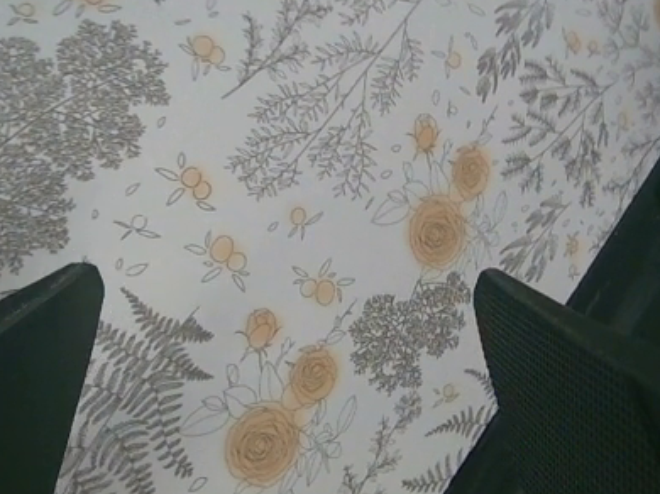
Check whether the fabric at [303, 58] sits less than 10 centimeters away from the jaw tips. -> no
